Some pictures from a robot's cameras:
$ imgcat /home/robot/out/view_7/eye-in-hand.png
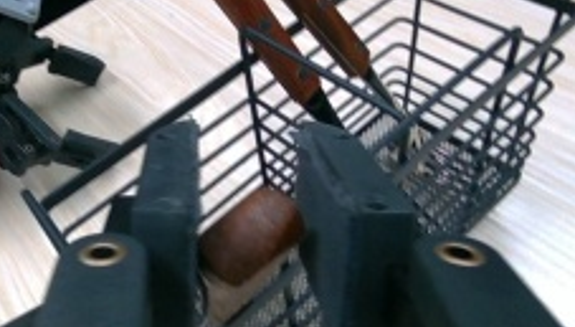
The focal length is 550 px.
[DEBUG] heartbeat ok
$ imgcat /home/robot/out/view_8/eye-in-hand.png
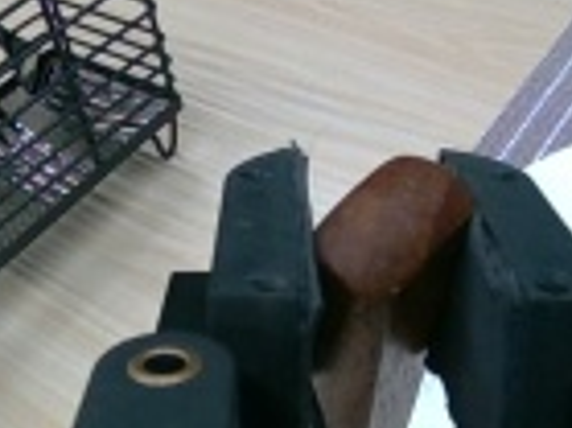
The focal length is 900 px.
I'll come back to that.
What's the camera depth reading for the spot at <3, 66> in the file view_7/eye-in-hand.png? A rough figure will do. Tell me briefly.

Roughly 0.32 metres.

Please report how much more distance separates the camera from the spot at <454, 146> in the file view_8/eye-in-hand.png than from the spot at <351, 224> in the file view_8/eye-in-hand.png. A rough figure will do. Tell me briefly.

By about 0.28 metres.

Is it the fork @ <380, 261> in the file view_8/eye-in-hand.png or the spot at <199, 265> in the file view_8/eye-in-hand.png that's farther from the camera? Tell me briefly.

Probably the spot at <199, 265> in the file view_8/eye-in-hand.png.

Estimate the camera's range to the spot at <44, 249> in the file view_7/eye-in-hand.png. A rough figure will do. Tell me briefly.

Roughly 0.33 metres.

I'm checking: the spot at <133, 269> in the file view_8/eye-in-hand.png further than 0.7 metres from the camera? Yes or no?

no

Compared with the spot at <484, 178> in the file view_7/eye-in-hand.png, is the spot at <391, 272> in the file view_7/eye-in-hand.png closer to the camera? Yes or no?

yes

